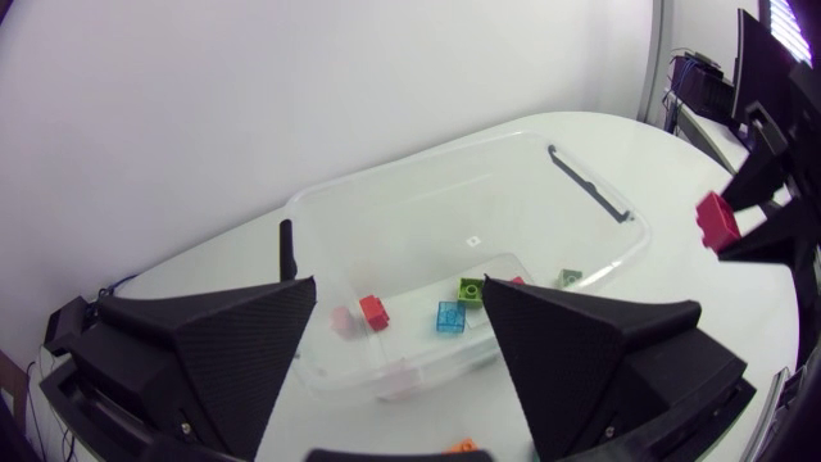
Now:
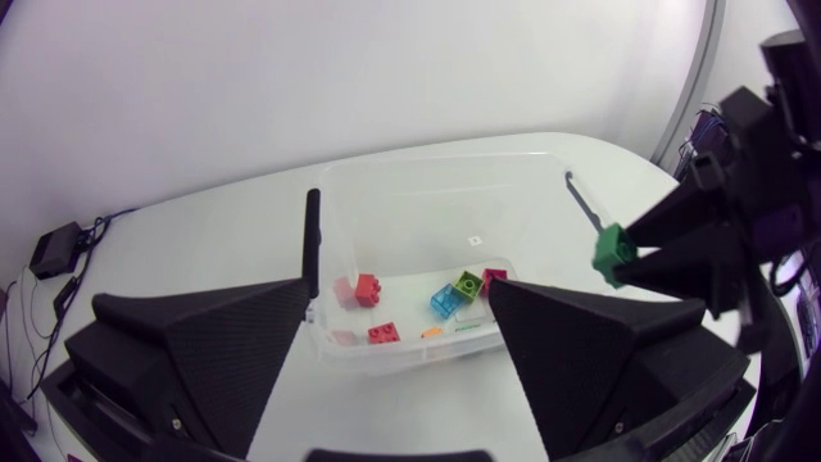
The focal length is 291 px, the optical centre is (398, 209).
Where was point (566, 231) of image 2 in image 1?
[564, 208]
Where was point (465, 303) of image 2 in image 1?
[470, 310]
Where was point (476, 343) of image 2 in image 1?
[474, 352]
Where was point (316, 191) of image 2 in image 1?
[287, 222]
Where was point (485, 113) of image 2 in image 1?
[460, 111]
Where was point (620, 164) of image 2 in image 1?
[608, 130]
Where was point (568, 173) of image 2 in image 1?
[551, 147]
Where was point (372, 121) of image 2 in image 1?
[348, 143]
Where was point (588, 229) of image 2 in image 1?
[586, 199]
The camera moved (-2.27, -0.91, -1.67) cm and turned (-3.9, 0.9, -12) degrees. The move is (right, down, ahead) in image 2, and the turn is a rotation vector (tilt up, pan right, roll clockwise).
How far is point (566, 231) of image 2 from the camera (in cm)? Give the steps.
Match in image 1: (564, 208)
Lens distortion: too large to triangulate
Estimated depth ≈ 30.0 cm
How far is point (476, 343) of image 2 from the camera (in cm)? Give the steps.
Match in image 1: (474, 352)
Lens distortion: too large to triangulate
Estimated depth ≈ 16.8 cm
